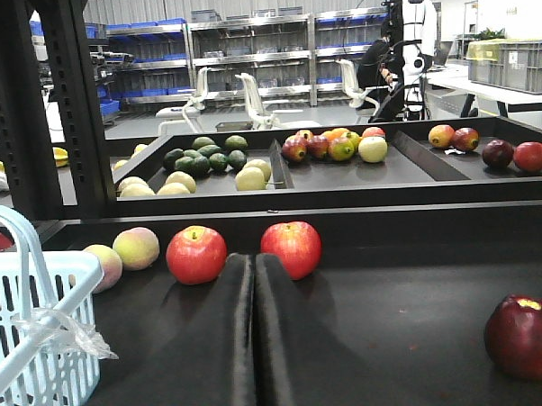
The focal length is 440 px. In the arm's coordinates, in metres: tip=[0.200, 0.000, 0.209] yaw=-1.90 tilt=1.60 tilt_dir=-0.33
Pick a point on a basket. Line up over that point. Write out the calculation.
Basket: pixel (13, 370)
Spot straight below the gripper: below the image
Offset right in the image ≈ -0.186 m
Offset up in the image ≈ 0.169 m
Image right, in the arm's axes = (cos(yaw), sin(yaw)) = (cos(-1.90), sin(-1.90)) = (-0.323, -0.946)
Image up, in the arm's axes = (-sin(yaw), cos(yaw)) = (0.946, -0.323)
Move = offset right × image right + offset up × image up = -0.186 × (-0.323, -0.946) + 0.169 × (0.946, -0.323) = (0.220, 0.121) m
New position = tip + move = (0.200, 0.000) + (0.220, 0.121) = (0.420, 0.121) m
Distance to move = √(0.220² + 0.121²) = 0.251 m
Lined up already (within 0.02 m)? 0.251 ≥ 0.02, so no
